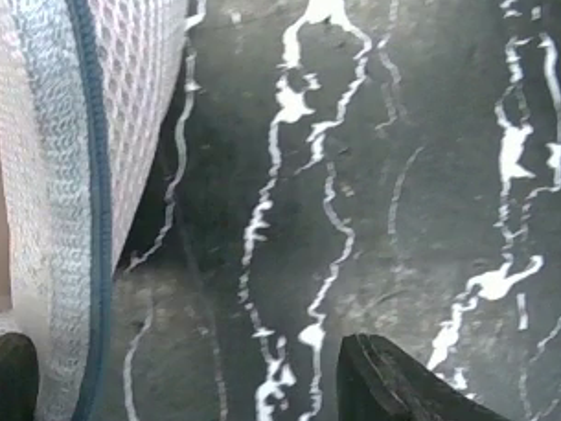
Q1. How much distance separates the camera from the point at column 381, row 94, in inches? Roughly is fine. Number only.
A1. 9

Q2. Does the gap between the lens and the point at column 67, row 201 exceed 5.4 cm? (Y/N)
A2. Y

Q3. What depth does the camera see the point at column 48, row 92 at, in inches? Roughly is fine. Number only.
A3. 4

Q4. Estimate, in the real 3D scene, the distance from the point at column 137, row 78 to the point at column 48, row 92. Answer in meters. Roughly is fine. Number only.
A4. 0.04

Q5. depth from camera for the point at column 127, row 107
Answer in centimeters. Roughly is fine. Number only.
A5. 14

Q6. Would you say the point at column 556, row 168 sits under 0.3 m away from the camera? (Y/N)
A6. Y

